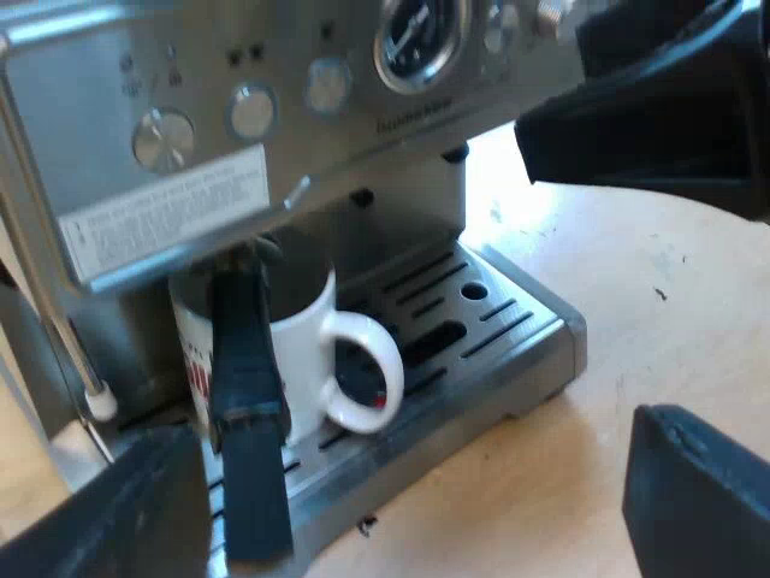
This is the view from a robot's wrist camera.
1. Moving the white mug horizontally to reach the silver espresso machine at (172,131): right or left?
Left.
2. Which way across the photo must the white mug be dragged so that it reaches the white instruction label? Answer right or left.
Left.
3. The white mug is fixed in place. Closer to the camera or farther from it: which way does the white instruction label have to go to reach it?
Farther.
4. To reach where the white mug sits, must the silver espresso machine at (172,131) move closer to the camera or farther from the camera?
Farther.
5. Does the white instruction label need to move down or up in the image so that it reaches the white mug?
Down.
